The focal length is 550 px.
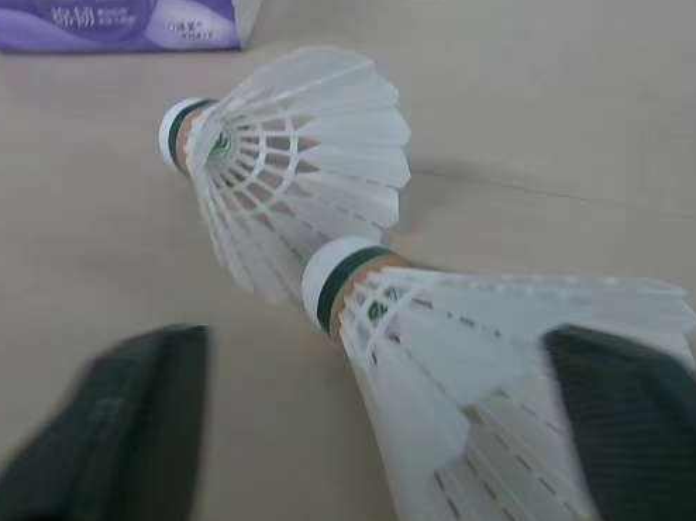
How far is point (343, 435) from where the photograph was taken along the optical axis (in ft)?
0.38

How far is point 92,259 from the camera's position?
16.0 centimetres

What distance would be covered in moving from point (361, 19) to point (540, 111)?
107 mm

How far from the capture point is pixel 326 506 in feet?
0.34

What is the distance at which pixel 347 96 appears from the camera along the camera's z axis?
16.2cm

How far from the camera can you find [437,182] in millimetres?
184

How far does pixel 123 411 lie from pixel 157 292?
94 millimetres

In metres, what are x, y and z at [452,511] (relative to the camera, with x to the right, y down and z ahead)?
(0.020, 0.048, 0.103)

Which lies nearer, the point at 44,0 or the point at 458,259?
the point at 458,259

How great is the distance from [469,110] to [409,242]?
72mm

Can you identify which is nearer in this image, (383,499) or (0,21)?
(383,499)

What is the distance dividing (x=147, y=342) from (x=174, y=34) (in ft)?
0.68

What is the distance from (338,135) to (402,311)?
6.9 centimetres

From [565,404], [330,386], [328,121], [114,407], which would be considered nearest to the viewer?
[114,407]

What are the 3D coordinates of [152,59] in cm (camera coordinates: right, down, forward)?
(-8.8, -9.0, 25.1)

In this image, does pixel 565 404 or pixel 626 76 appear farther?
pixel 626 76

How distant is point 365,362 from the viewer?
11.1 centimetres

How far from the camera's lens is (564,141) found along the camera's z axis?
0.20 metres

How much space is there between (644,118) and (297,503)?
180 mm

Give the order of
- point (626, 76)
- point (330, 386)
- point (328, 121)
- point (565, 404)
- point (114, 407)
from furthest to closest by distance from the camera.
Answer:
point (626, 76), point (328, 121), point (330, 386), point (565, 404), point (114, 407)

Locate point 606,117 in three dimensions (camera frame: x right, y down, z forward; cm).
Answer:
(9.2, -5.1, 20.5)

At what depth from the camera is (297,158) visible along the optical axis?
165 millimetres

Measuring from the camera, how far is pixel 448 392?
100mm
